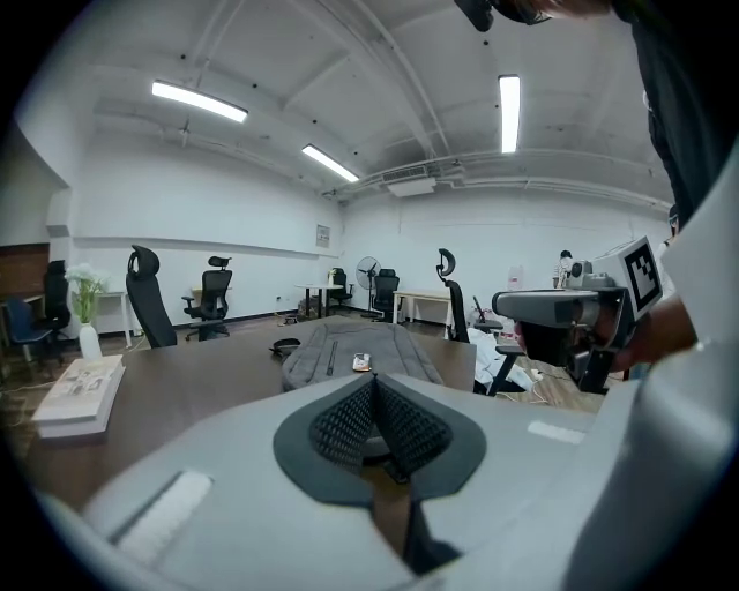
Looking at this photo, is point (513, 299) farther from the camera than point (358, 348)? (yes/no)
Answer: no
Give the 3D distance separating point (425, 372) and point (358, 348). Give it in centimeters. Digits only.
Answer: 19.7
Find the distance between point (425, 372) and the camera. Give it in centimeters. Digits only.
Answer: 35.2
